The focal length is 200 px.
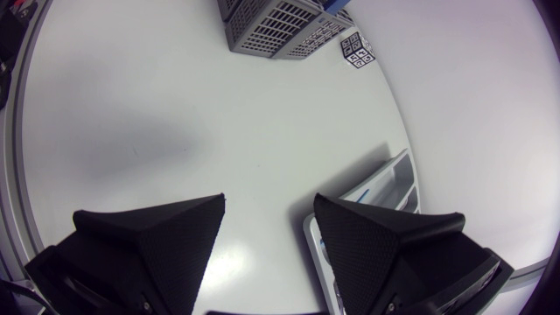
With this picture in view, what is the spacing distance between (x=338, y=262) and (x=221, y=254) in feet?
0.463

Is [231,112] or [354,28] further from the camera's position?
[354,28]

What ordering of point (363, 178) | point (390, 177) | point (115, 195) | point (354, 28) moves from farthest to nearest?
point (354, 28) → point (390, 177) → point (363, 178) → point (115, 195)

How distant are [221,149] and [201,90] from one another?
0.072m

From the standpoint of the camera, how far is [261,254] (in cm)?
20.3

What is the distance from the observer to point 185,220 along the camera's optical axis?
7.0 cm

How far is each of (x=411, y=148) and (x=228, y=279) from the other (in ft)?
2.351

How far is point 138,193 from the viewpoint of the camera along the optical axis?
0.150 m

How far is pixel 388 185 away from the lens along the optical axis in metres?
0.407

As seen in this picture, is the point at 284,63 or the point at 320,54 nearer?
the point at 284,63

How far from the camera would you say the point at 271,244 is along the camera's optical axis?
0.214 metres

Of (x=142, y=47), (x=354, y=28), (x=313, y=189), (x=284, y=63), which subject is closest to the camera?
(x=142, y=47)

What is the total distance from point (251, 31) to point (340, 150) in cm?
23.3

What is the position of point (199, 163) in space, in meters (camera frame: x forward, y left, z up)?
(0.191, 0.074, -0.016)

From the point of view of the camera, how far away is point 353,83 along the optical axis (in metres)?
0.420

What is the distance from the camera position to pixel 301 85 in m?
0.309

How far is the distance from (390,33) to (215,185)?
2.404 ft

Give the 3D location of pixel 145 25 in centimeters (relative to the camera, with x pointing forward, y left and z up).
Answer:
(18.1, 16.2, 15.6)

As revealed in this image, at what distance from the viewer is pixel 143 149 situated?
0.532 feet

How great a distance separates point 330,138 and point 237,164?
0.170 meters

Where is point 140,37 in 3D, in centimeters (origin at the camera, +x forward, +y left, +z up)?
(17.6, 16.1, 13.5)

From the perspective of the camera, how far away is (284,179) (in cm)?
24.6

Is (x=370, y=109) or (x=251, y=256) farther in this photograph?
(x=370, y=109)
